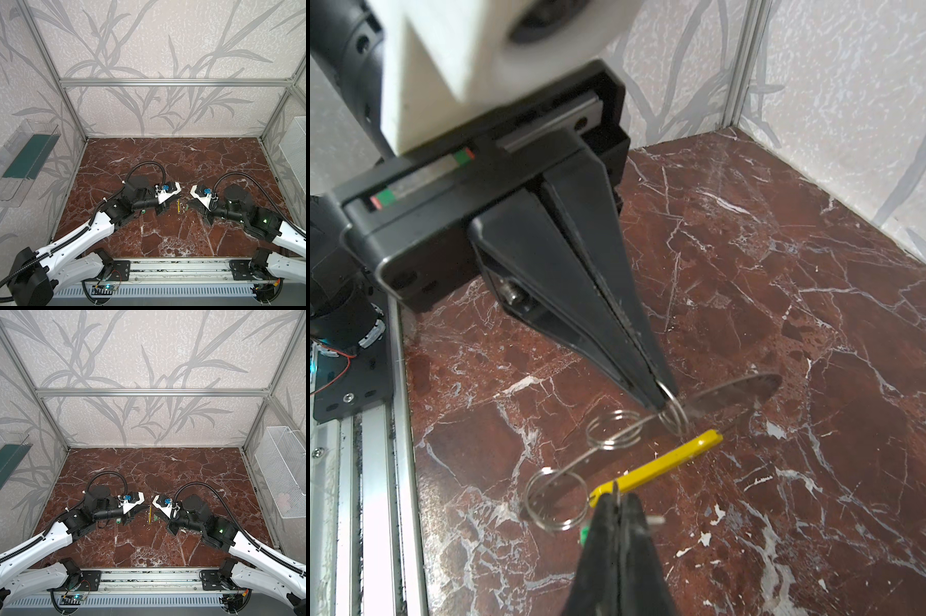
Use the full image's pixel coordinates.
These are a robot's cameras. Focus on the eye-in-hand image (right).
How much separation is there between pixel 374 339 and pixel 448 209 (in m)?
0.381

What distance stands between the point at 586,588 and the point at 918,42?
0.716 meters

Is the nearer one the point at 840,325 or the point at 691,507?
the point at 691,507

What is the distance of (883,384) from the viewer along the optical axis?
39.3cm

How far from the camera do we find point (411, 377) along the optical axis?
14.96 inches

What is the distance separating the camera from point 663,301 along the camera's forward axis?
45.8cm

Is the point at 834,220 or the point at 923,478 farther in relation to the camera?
the point at 834,220

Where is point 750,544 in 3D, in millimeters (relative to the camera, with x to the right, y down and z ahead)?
(113, 189, 296)

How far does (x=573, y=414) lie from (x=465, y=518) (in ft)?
0.411

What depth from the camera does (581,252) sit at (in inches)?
4.26

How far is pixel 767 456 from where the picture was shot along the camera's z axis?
1.119 feet

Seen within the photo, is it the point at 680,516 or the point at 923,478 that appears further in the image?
the point at 923,478

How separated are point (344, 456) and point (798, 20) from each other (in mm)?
894

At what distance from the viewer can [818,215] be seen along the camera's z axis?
1.917ft

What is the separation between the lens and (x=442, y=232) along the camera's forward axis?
95 millimetres

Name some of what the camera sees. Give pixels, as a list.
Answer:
- springy keyring [634, 436]

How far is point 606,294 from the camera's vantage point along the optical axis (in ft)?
0.363

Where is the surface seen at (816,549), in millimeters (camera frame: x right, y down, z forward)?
(169, 192, 295)
